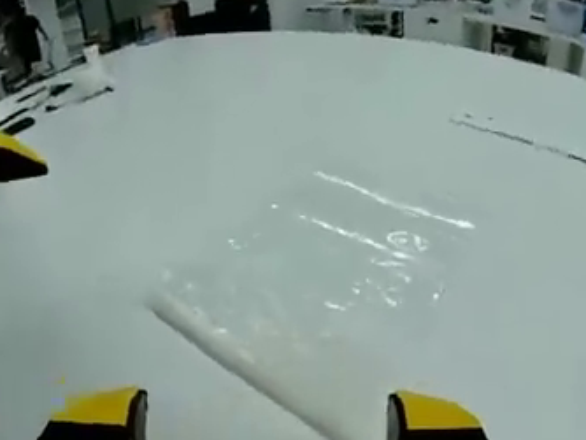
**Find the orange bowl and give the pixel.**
not in this picture

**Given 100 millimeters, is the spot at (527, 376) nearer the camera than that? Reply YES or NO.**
NO

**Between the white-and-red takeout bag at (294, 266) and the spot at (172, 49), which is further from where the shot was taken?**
not in the image

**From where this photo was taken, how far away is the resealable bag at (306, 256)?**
roughly 275 millimeters

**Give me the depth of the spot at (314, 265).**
roughly 267 millimeters

